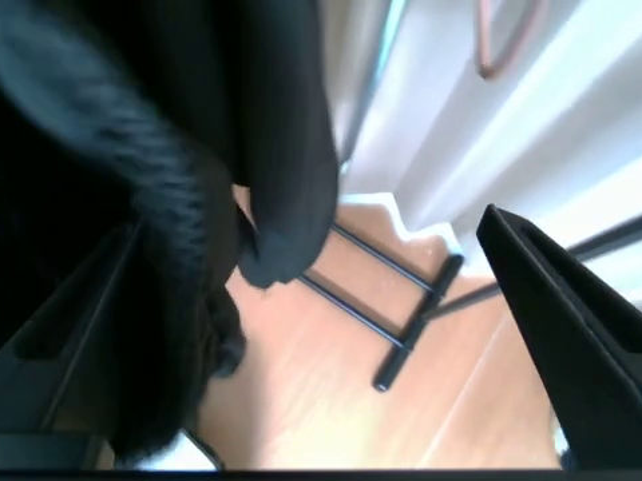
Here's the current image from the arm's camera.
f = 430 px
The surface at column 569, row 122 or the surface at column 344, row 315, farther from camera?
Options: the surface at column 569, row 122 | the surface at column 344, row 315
the surface at column 344, row 315
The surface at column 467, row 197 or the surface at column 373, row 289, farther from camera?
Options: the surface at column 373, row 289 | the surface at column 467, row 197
the surface at column 373, row 289
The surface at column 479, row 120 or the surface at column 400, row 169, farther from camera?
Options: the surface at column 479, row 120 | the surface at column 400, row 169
the surface at column 400, row 169
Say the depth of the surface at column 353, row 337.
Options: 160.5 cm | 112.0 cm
112.0 cm
